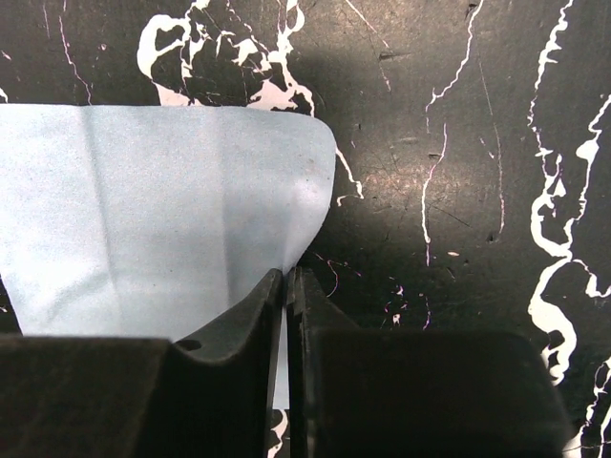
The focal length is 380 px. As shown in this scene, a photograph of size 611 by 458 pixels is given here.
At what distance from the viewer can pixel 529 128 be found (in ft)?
0.42

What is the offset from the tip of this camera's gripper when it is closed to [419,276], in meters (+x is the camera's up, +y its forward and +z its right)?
(-0.001, 0.001, 0.054)

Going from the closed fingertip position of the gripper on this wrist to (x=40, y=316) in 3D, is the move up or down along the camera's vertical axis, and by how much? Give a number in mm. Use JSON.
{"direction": "down", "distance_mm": 20}

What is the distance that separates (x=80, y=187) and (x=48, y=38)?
1.96 inches

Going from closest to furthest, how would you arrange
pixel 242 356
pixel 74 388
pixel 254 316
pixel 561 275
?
pixel 74 388
pixel 242 356
pixel 254 316
pixel 561 275

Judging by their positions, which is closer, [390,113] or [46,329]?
[390,113]

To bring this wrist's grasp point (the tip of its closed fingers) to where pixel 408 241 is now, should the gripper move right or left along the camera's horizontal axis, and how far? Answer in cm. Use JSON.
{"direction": "right", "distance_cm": 4.7}

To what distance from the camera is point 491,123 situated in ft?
0.42

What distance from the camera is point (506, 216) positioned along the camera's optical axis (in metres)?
0.14

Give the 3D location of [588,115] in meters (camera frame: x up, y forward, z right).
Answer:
(0.039, 0.125, 0.095)

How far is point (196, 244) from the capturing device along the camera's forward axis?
0.15 m

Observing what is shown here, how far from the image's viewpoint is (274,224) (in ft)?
0.47

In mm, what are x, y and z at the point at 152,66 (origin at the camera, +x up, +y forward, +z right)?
(55, 123, -51)

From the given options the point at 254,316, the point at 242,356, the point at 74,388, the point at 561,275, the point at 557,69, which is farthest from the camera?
the point at 561,275

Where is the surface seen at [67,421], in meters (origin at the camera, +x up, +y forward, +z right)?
(-0.015, 0.029, -0.019)

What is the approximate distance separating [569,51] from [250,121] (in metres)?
0.10

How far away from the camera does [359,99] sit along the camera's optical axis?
0.411 feet

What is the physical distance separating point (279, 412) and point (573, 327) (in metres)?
0.14

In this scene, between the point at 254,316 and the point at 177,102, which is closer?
the point at 254,316

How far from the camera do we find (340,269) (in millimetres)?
150

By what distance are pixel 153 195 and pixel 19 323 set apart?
9.3 centimetres

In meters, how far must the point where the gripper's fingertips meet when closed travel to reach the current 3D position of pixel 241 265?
0.02

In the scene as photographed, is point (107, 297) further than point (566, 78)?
Yes

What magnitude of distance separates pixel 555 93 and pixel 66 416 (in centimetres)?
15.1

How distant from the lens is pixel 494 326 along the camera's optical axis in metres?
0.16

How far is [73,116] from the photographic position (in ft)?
0.42

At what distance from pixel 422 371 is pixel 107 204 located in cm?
14.1
